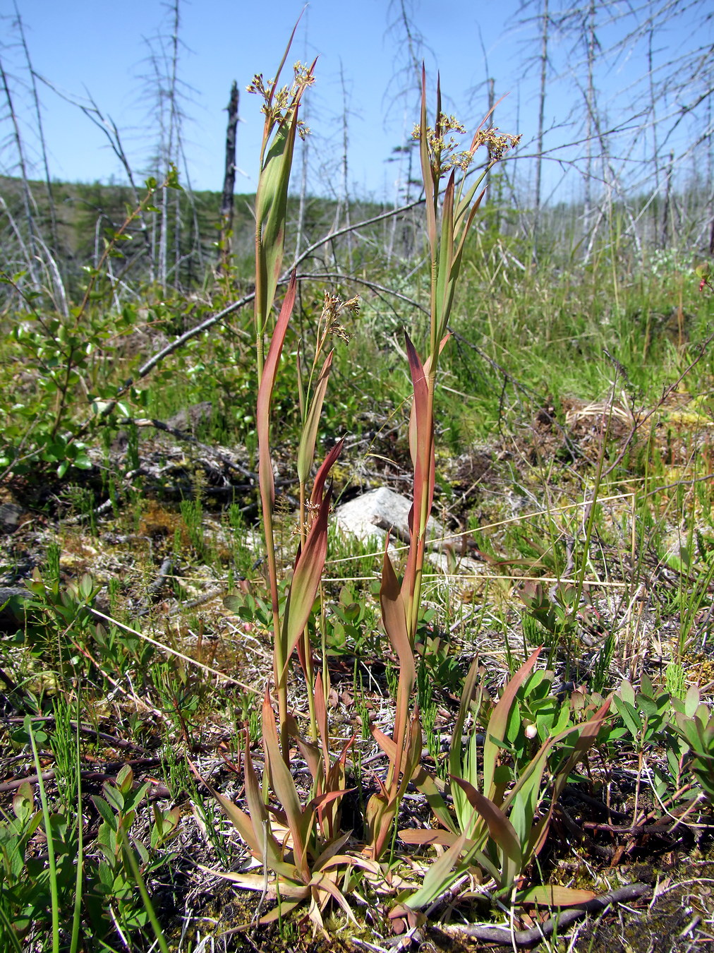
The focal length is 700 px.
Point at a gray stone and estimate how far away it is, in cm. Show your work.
Position in the image: (386, 519)
Edges: (337, 507), (457, 538)
Span in the image = sqrt((457 - 337)**2 + (538 - 507)**2) = 124 px
Actual span ~ 12.1 cm
Distance = focal length * actual span / span in the image = 700 * 12.1 / 124 = 68.3 cm
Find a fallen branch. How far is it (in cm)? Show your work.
Position in the image: (552, 922)
Edges: (447, 931), (651, 889)
Span in the image = sqrt((651 - 447)**2 + (931 - 889)**2) = 208 px
Actual span ~ 9.1 cm
Distance = focal length * actual span / span in the image = 700 * 9.1 / 208 = 30.6 cm
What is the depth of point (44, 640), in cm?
44.8
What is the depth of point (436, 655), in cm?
41.5
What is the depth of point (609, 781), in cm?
36.6
